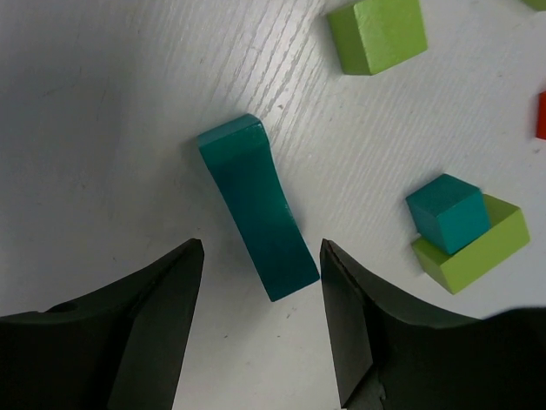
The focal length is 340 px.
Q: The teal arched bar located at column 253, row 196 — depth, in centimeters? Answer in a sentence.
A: The z-distance from the camera to the teal arched bar located at column 253, row 196 is 13.8 centimeters.
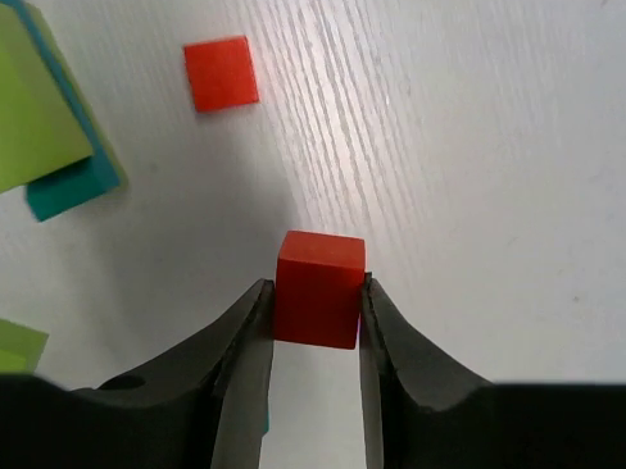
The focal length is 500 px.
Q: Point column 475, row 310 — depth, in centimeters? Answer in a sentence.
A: The z-distance from the camera to point column 475, row 310 is 25.3 centimeters.
